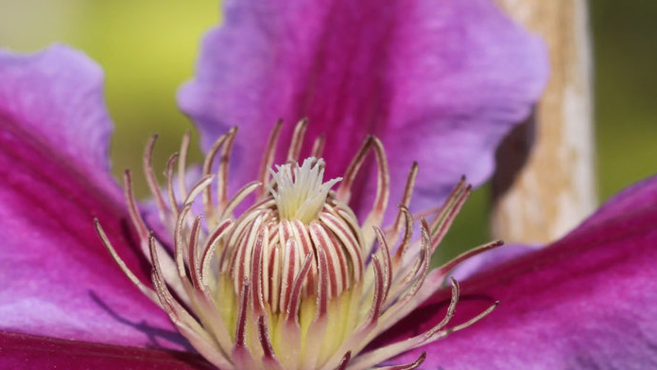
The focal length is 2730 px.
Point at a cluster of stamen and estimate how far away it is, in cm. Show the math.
Location: (293, 263)
Edge pixels: (105, 237), (486, 314)
Apparent size = sqrt((486 - 105)**2 + (314 - 237)**2) = 389 px
Real size ~ 4.6 cm
Depth = focal length * real size / apparent size = 2730 * 4.6 / 389 = 32.3 cm
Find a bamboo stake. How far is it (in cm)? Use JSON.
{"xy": [542, 7], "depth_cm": 36.8}
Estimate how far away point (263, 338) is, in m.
0.316
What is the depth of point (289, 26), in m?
0.358
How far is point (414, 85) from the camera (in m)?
0.354
